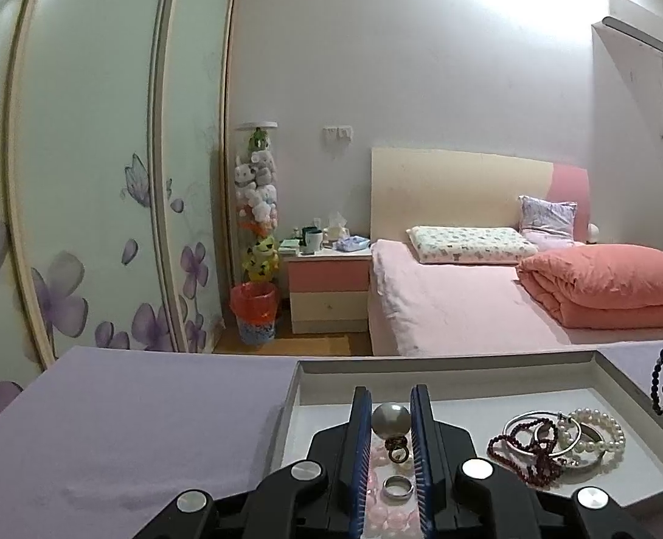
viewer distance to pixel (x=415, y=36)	1.93 m
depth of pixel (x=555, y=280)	1.21 m
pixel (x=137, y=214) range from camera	1.25 m
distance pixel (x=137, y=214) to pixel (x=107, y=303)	0.36 m
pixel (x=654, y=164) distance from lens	2.01 m
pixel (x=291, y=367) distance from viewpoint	0.40 m
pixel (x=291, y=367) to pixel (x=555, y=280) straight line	1.19 m
